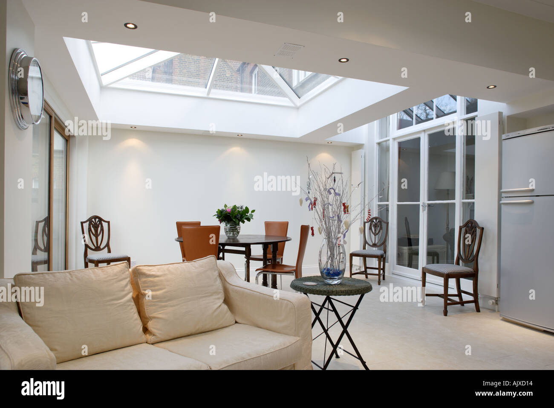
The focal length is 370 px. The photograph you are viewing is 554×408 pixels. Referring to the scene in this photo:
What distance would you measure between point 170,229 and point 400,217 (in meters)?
4.00

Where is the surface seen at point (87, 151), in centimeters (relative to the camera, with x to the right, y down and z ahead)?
(-302, -83, 583)

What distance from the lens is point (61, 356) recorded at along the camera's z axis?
165 centimetres

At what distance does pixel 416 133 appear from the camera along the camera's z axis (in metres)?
6.06

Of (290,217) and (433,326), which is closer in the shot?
(433,326)

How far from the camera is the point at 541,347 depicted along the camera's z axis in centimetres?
312

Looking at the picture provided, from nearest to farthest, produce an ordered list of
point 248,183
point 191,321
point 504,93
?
point 191,321
point 504,93
point 248,183

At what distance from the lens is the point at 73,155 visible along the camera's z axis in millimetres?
5688

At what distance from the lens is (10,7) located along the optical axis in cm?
215

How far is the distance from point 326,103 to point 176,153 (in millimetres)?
2679

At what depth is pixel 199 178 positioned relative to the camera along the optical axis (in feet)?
21.2

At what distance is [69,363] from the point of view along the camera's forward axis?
5.41ft

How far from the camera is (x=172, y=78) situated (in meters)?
5.74

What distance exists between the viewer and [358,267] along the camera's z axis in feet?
23.4

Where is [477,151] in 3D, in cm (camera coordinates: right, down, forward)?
(249, -65, 454)

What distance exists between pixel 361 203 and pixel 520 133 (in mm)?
3617

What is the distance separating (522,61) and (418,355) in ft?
9.29

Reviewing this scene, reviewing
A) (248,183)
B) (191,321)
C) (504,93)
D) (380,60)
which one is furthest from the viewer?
(248,183)

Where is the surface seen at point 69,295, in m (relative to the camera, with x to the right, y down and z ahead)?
(-1.00, 0.44, 1.76)

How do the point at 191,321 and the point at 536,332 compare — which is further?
the point at 536,332

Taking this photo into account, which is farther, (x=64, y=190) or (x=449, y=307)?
(x=64, y=190)

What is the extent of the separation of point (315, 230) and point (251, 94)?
9.05 feet

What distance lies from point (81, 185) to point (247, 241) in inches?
126
